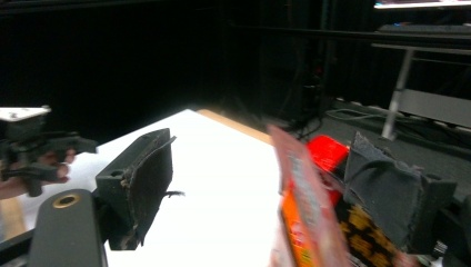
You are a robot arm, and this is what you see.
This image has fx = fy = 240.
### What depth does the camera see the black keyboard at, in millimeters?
1185 millimeters

